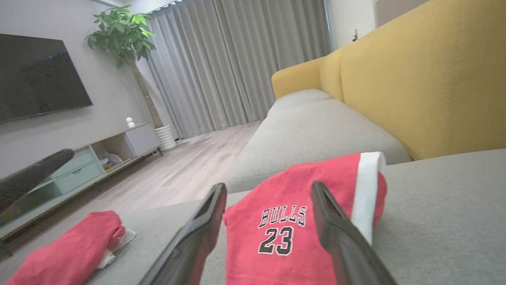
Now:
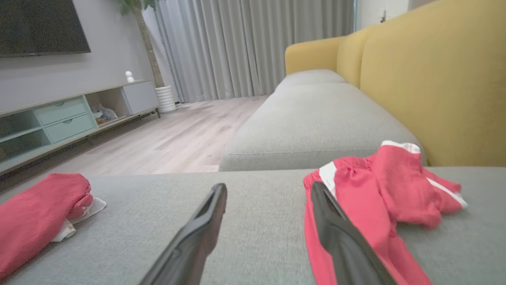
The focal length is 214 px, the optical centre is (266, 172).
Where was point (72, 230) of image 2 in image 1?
[112, 257]
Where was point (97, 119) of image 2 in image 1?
[104, 165]
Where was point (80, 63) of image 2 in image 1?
[83, 116]
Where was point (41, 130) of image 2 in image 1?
[53, 183]
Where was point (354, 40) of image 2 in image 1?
[333, 59]
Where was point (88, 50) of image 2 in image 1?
[90, 104]
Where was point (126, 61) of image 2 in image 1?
[125, 108]
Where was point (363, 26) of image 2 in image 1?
[339, 46]
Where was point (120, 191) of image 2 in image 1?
[144, 222]
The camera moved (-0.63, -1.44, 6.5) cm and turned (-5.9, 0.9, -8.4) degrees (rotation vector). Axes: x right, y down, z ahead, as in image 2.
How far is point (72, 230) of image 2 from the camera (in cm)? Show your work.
In image 1: (112, 257)
Lens distortion: too large to triangulate
Depth ≈ 27.8 cm
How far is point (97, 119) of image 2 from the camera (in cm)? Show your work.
In image 1: (104, 165)
Lens distortion: small
With the camera's turn undone = (104, 165) rotated by (5.9, -0.9, 8.4) degrees = (101, 118)
Shift in x = 101 − 97 = 4 px, too small to triangulate
Depth ≈ 212.9 cm
